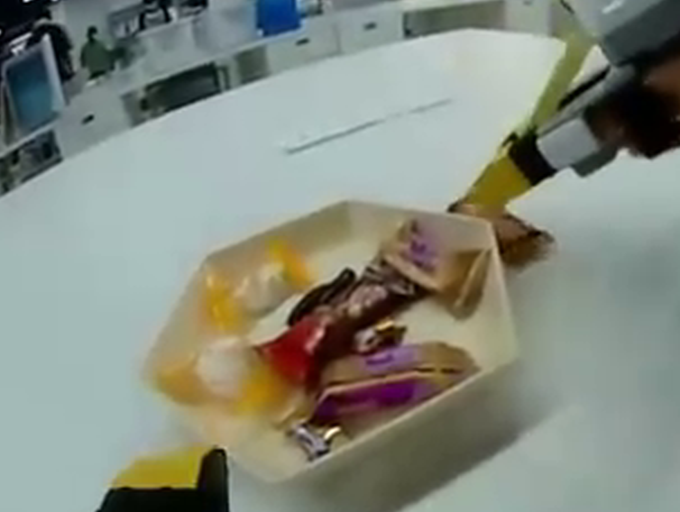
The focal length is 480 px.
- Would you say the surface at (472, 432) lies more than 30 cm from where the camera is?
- No.
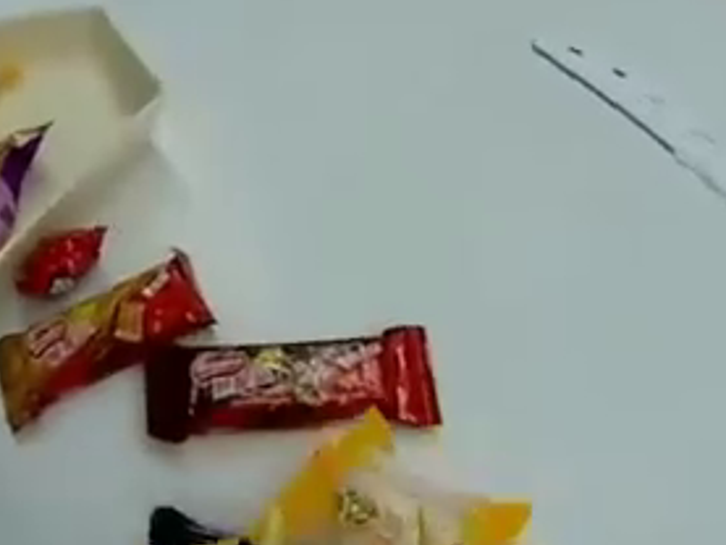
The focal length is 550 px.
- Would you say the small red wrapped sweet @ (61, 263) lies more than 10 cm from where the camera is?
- Yes.
